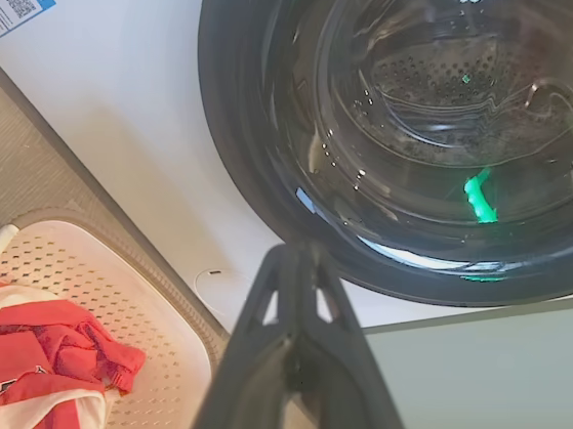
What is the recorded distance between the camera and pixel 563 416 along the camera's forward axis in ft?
2.605

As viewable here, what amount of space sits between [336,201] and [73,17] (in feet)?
1.016

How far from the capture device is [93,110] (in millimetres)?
550

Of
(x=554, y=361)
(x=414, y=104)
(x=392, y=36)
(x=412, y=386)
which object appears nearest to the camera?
(x=392, y=36)

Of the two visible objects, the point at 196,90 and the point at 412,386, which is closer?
the point at 196,90

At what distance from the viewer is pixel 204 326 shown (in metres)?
0.545

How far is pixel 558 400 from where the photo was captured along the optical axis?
0.767 metres

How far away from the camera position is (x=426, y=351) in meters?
0.737

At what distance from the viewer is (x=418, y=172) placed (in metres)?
0.517

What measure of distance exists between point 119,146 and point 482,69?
396mm

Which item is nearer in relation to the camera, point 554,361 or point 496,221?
point 496,221

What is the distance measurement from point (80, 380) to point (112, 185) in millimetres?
253

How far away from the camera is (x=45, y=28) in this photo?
49.3 centimetres

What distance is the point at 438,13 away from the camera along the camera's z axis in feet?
1.377

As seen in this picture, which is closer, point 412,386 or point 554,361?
point 554,361

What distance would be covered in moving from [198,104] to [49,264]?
213 millimetres

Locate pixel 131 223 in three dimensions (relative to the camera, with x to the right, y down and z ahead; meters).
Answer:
(-0.210, 0.012, 0.690)

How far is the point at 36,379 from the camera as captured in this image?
1.473ft

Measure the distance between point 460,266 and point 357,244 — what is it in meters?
0.112

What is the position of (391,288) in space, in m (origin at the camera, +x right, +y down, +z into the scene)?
(0.116, 0.082, 0.559)

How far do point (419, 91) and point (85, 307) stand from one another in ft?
1.347

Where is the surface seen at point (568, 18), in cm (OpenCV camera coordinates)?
(23.1, -16.1, 39.4)

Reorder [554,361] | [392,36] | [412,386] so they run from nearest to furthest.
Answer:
[392,36], [554,361], [412,386]
